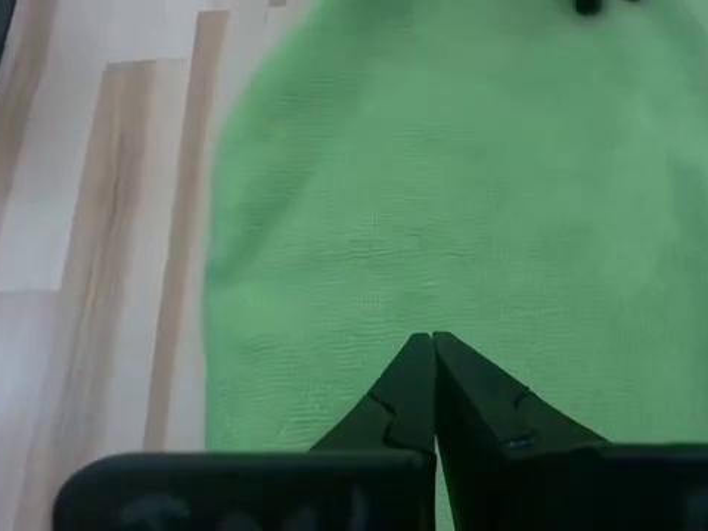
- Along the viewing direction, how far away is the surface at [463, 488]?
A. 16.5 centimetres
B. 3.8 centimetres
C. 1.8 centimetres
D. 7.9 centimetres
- D
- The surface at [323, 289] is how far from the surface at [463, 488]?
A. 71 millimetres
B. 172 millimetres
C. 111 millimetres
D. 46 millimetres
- C
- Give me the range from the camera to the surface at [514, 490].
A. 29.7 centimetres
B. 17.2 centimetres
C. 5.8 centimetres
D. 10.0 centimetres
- C
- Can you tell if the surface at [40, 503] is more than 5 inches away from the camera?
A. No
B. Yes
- B
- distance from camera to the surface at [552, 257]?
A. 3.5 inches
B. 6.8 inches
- B
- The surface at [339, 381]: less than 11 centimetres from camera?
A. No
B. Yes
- A
